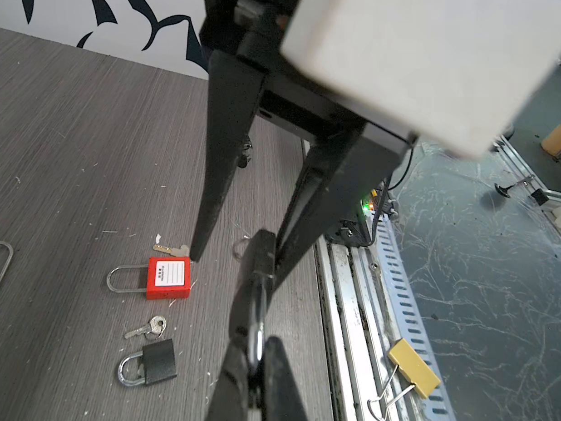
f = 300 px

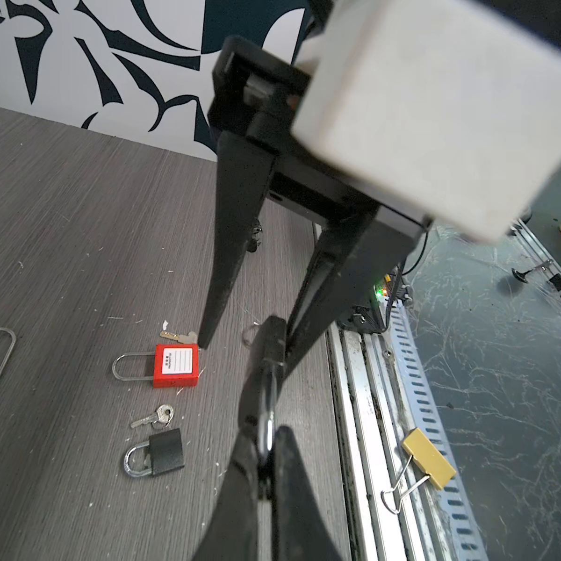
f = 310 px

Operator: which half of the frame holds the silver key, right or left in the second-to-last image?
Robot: Left
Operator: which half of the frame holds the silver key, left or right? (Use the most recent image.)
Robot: Left
